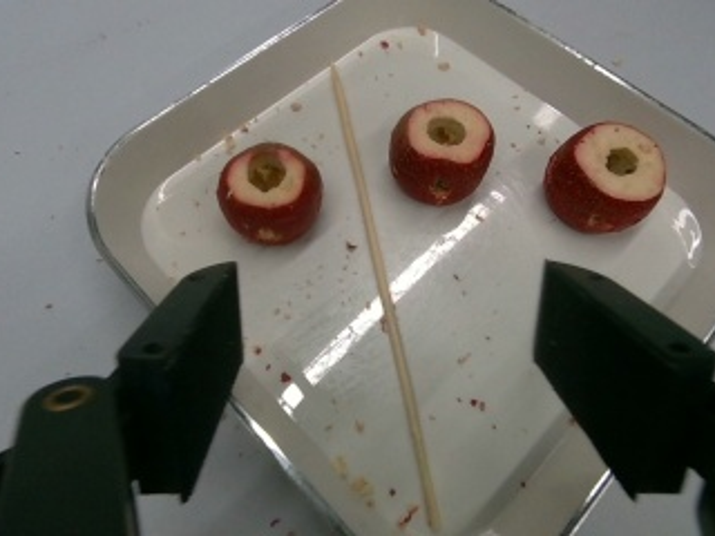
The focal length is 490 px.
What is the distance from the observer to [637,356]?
0.069 m

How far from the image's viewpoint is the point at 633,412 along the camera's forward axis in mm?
70

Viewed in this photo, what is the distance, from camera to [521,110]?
16.9cm

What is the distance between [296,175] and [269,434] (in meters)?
0.067

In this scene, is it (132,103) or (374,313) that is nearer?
(374,313)

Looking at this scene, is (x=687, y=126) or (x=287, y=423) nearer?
(x=287, y=423)

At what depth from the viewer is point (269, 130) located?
0.161 meters

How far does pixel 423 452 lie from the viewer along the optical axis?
120 millimetres

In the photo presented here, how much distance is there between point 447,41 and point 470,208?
7.4cm

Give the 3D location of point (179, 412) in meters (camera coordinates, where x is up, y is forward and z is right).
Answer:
(-0.020, 0.065, -0.024)

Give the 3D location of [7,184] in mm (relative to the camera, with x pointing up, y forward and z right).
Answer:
(27, 152, -114)

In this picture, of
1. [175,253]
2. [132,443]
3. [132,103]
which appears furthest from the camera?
[132,103]

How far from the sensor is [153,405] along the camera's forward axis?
0.062 meters

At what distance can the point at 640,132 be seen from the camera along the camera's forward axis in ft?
0.462

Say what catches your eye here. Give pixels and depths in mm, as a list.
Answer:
- skewer (387, 304): 136 mm

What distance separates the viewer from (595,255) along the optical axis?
0.480ft

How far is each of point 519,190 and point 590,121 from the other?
0.125ft

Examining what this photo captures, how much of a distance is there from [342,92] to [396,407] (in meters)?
0.108
